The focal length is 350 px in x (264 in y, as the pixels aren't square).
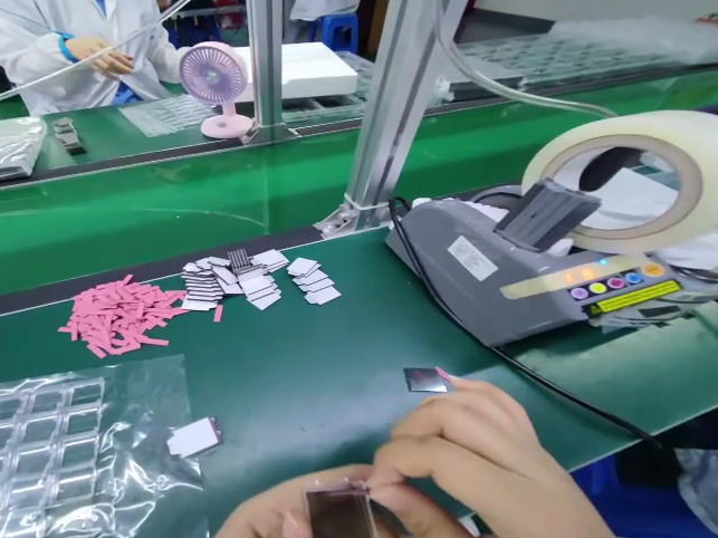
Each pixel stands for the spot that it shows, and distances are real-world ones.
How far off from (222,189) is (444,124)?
56.5 cm

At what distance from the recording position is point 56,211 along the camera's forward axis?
0.69 m

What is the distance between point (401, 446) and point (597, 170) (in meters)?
0.42

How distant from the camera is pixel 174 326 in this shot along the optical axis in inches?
13.64

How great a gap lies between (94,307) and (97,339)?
1.91 inches

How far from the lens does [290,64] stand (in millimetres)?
765

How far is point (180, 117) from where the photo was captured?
689 millimetres

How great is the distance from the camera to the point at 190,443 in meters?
0.28

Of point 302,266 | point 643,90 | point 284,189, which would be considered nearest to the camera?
point 302,266

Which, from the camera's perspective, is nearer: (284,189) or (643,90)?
(284,189)

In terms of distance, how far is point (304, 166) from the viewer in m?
0.71

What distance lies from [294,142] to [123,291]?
0.51 m

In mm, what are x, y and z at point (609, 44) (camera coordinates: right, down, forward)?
(679, -847, 1155)

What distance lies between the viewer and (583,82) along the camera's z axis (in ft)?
3.36

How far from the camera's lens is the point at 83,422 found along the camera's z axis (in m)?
0.27

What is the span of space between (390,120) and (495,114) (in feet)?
2.50

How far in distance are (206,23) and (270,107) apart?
5068mm

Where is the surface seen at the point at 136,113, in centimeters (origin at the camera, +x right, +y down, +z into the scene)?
(-50.1, -48.0, 68.9)

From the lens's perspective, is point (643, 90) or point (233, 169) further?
point (643, 90)

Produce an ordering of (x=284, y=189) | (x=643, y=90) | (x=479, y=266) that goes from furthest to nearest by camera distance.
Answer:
(x=643, y=90) > (x=284, y=189) > (x=479, y=266)

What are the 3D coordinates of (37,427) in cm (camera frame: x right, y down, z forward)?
(-27.4, 18.5, 25.6)

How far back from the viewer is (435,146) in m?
0.92
